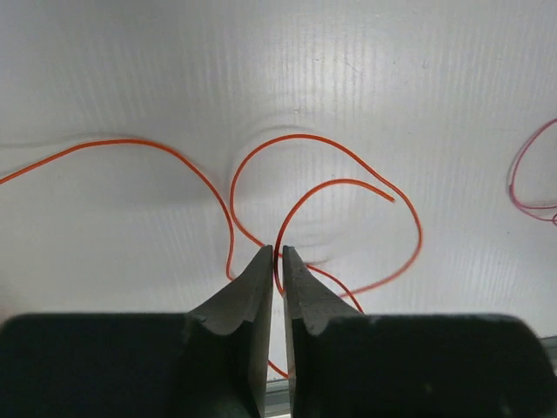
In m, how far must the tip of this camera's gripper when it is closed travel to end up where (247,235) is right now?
0.049

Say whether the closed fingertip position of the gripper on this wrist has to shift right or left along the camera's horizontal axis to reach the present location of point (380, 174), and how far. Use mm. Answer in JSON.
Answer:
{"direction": "right", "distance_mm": 64}

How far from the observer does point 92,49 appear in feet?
0.488

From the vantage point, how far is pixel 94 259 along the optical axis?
0.192 m

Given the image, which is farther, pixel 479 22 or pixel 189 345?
pixel 479 22

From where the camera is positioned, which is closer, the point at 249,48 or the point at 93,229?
the point at 249,48

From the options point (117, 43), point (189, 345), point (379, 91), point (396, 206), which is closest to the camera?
point (189, 345)

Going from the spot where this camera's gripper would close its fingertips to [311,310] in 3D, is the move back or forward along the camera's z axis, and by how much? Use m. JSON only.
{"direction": "back", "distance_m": 0.071}

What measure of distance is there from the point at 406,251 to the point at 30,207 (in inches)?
8.51

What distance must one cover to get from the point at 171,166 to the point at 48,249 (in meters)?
0.084

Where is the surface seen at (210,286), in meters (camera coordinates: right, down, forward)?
(-0.037, 0.042, 0.209)

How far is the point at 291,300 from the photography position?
3.49 inches

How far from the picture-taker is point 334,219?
19.9 centimetres

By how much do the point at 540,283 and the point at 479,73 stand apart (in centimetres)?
16.5

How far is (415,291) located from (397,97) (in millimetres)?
130

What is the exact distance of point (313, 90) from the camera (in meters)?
0.167

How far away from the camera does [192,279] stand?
20.5 centimetres

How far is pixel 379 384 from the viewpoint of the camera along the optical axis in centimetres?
2.9

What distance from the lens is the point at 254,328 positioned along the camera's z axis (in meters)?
0.064

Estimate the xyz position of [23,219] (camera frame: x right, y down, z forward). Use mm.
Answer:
(-128, 0, 177)

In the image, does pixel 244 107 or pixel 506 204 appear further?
pixel 506 204

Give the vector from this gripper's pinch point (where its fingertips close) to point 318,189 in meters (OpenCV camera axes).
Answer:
(0.029, -0.034, 0.040)

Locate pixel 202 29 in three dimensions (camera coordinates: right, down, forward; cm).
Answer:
(-3.0, -8.5, 15.0)

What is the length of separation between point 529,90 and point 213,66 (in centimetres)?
16.9

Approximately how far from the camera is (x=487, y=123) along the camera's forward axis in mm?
183

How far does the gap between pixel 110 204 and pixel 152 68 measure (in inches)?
2.87

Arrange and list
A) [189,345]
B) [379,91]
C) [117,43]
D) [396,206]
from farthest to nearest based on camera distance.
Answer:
[396,206] > [379,91] > [117,43] > [189,345]
